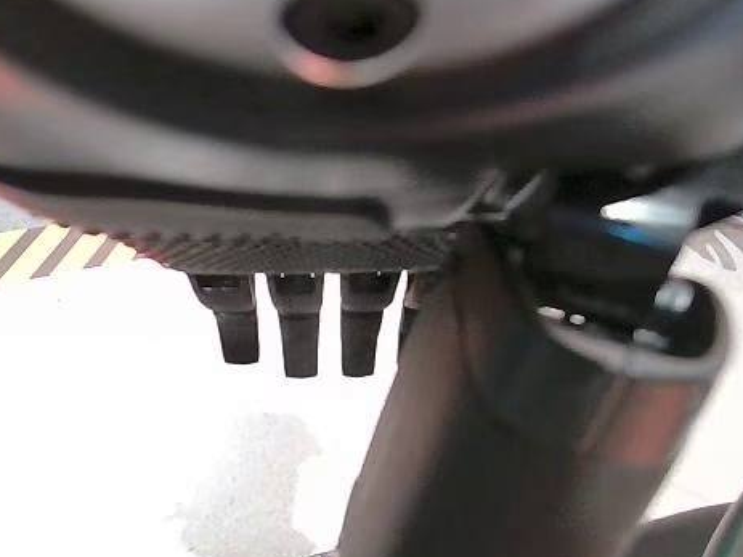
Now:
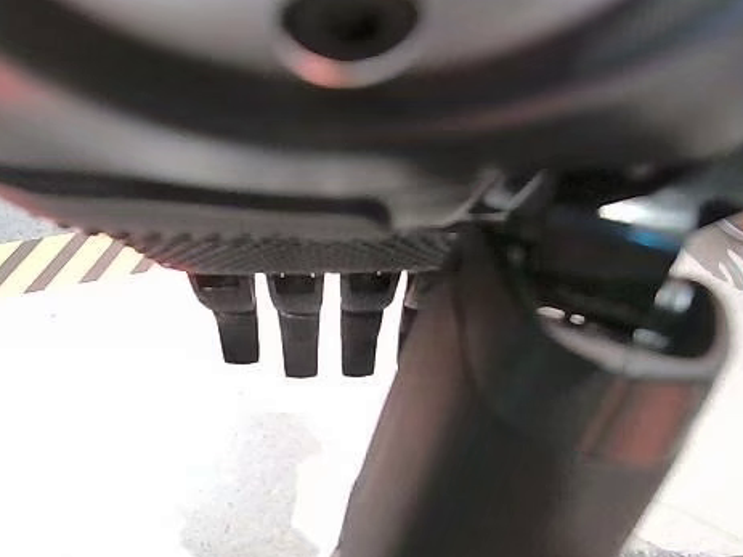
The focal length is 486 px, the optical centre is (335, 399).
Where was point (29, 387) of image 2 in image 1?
[38, 369]
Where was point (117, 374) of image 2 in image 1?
[122, 356]
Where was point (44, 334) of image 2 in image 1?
[50, 318]
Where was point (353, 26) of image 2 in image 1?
on the gripper
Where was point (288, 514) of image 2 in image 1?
[289, 486]
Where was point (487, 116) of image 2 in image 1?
on the gripper
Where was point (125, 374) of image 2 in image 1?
[130, 356]
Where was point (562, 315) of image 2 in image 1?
on the gripper
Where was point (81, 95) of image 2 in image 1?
on the gripper
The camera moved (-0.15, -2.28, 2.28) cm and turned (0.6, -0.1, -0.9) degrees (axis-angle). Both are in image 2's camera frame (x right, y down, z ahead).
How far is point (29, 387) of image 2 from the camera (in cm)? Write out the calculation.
Match in image 1: (38, 369)
Lens distortion: small
With the camera's turn undone = (38, 369) rotated by (-0.6, 0.1, 0.9) degrees = (40, 369)
Parallax in y = 369 - 387 = -18 px
Pixels from centre = 369 - 399 = -30 px
Depth = (focal length · move down - pixels from centre · move ahead) / parallax = (486 · (-2.28) - (-30) · 2.28) / (-18) = (-1108.08 - (-68.4)) / (-18) = -1039.68 / (-18) = 57.8 cm
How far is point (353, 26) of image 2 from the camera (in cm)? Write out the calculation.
Match in image 1: it moves with the camera, so can't triangulate
Depth by eye ≈ 4.2 cm
